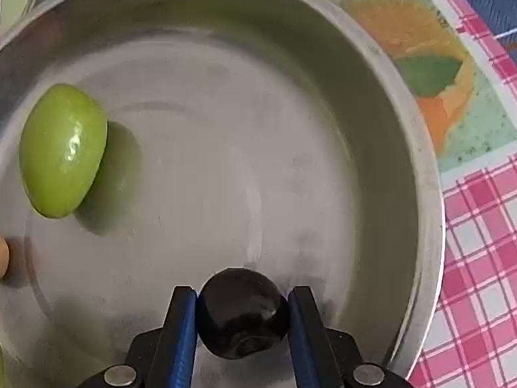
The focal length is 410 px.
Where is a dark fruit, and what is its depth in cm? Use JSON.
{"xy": [241, 312], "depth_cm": 11.2}
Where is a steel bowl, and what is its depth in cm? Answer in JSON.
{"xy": [267, 140], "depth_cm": 16.3}
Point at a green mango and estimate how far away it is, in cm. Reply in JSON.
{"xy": [63, 137], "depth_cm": 14.9}
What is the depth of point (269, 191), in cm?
15.9
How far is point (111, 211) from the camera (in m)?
0.172
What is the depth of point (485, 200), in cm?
13.8
